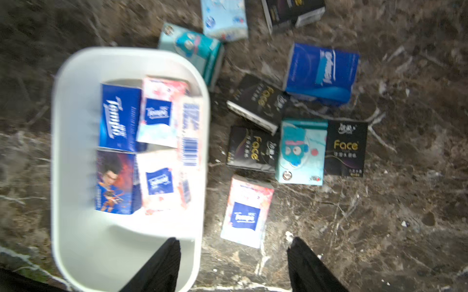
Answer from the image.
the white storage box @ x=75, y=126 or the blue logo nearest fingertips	The blue logo
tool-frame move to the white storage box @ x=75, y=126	7.0 inches left, 1.0 inches up and 4.5 inches forward
